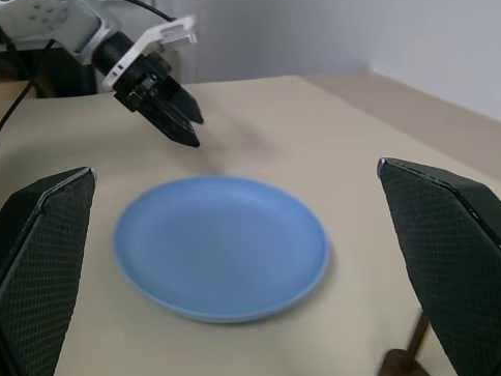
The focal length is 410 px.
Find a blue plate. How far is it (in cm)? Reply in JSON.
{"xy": [222, 249], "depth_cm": 36.1}
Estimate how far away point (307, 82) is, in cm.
82.1
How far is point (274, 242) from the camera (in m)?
0.367
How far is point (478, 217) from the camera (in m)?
0.068
